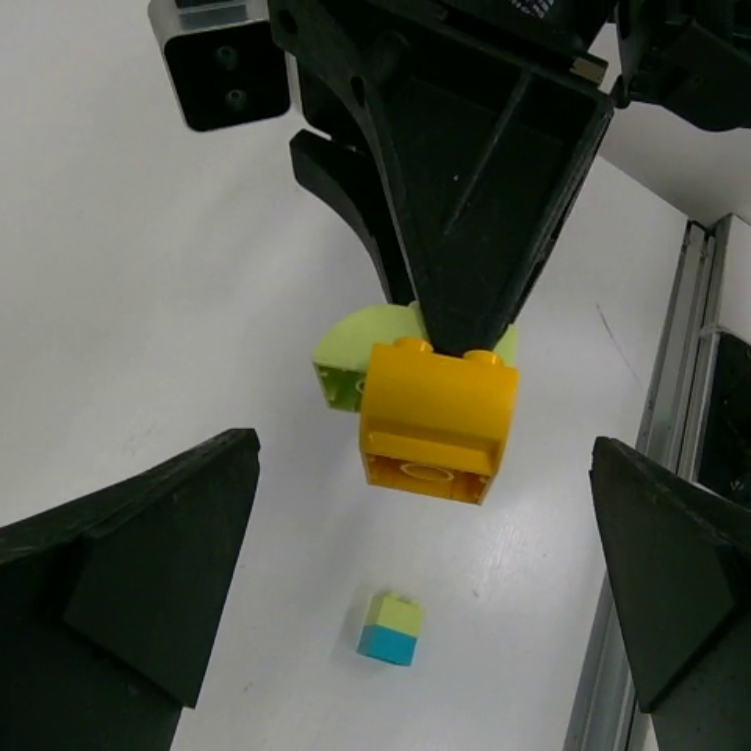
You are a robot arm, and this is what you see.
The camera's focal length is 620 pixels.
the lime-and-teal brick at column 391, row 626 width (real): 3.9 centimetres
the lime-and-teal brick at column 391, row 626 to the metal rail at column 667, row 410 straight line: 37.5 centimetres
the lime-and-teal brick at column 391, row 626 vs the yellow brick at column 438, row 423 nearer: the yellow brick
